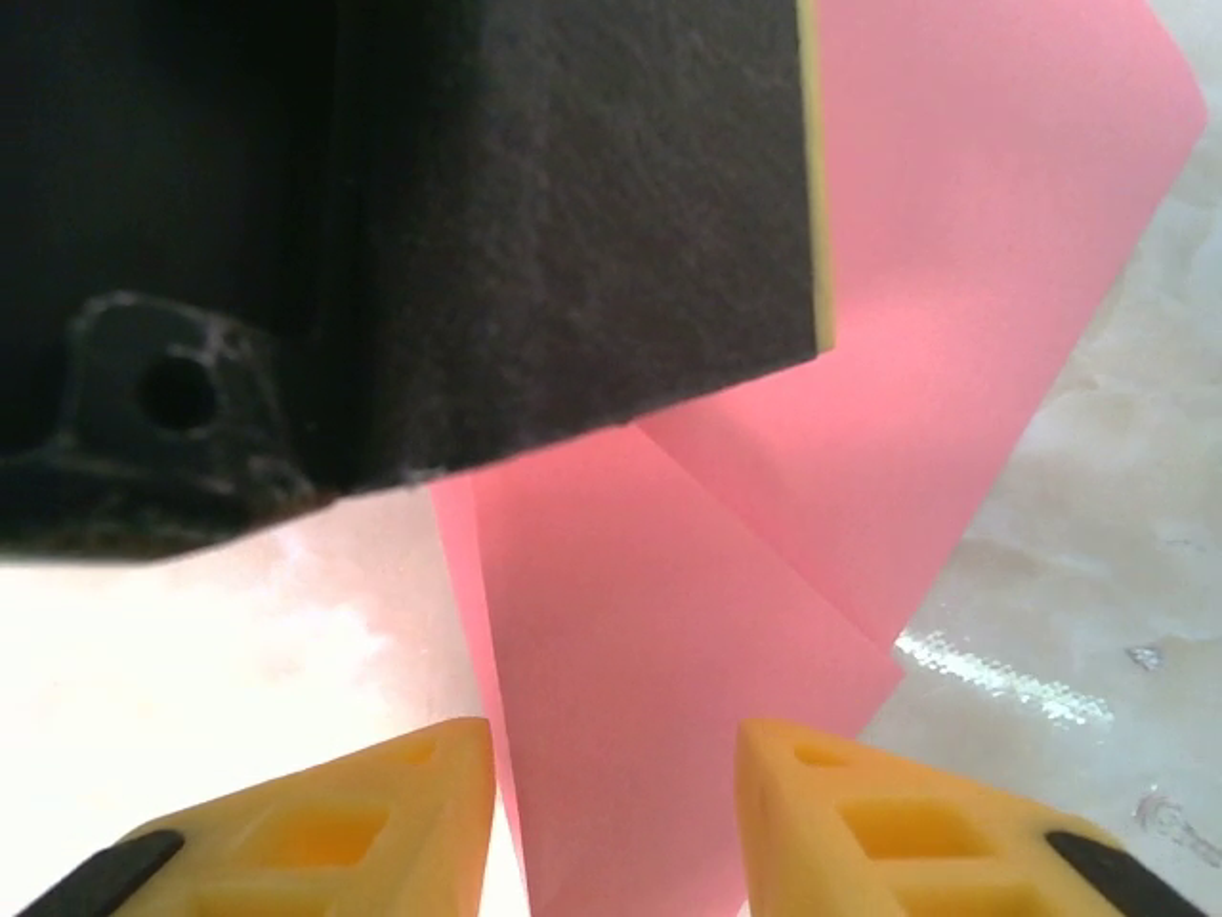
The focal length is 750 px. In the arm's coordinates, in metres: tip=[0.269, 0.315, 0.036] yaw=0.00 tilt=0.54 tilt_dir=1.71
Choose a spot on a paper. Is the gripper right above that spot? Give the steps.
Paper: pixel (1012, 138)
Where the gripper would land: (629, 700)
Error right in the picture ≈ 0.063 m
Error up in the picture ≈ 0.090 m
Picture right, in the arm's axes = (cos(yaw), sin(yaw)) = (cos(0.00), sin(0.00)) = (1.000, 0.000)
Picture up, in the arm's axes = (-sin(yaw), cos(yaw)) = (0.000, 1.000)
Move = error right · picture right + error up · picture up = 0.063 · (1.000, 0.000) + 0.090 · (0.000, 1.000) = (0.063, 0.090) m
New position = tip + move = (0.269, 0.315) + (0.063, 0.090) = (0.332, 0.405) m
Distance to move = √(0.063² + 0.090²) = 0.110 m
Lined up (within 0.02 m)? 0.110 ≥ 0.02, so no
